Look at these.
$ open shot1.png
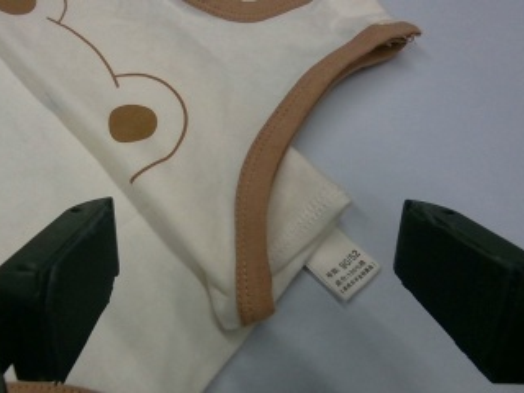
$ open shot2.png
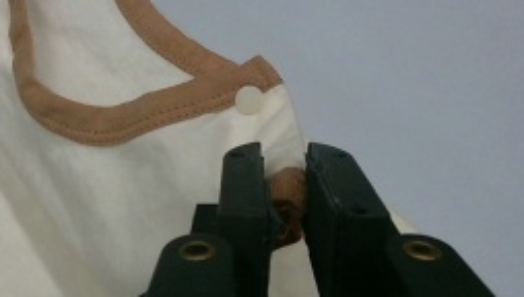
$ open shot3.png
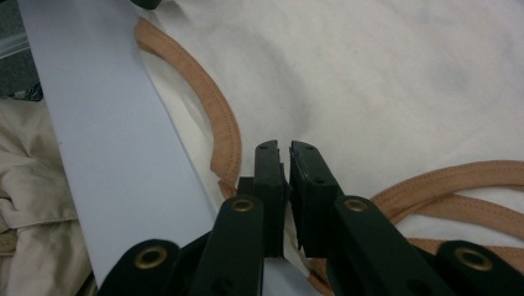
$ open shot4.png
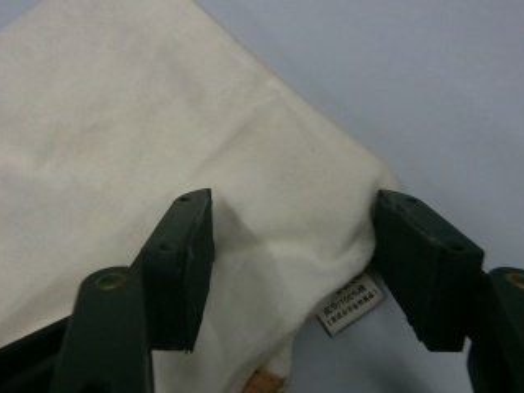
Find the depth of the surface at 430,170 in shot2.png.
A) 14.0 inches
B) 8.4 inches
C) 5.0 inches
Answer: B
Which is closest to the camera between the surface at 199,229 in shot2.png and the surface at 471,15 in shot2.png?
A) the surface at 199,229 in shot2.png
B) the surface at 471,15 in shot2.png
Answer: A
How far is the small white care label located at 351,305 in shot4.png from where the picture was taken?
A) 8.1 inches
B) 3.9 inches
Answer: B
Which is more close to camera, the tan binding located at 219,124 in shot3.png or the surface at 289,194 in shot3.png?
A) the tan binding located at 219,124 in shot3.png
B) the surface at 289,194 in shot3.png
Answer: B
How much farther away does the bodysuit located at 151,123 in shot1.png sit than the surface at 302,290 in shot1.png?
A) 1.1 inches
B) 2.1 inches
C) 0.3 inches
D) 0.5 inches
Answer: A
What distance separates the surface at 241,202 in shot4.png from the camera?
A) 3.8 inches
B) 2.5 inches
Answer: A
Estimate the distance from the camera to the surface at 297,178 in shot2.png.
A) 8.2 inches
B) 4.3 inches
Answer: B
